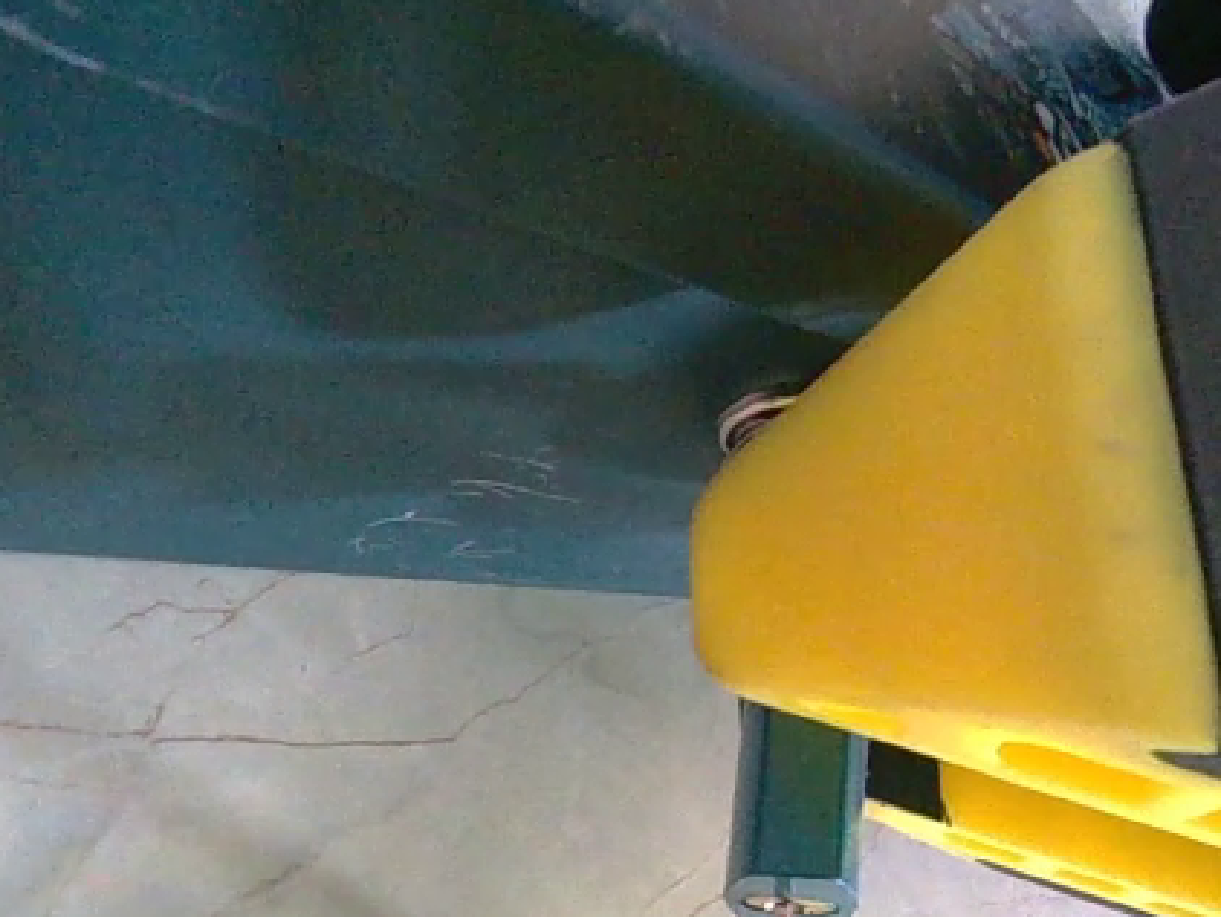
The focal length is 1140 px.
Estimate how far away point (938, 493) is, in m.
0.065
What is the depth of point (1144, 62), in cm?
14.1
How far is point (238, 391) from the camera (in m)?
0.079
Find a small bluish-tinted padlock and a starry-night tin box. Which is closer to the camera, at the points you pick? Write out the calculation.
Small bluish-tinted padlock: at (797, 802), depth ≈ 9.6 cm
Starry-night tin box: at (290, 232), depth ≈ 6.4 cm
Depths: 6.4 < 9.6
Closer: starry-night tin box
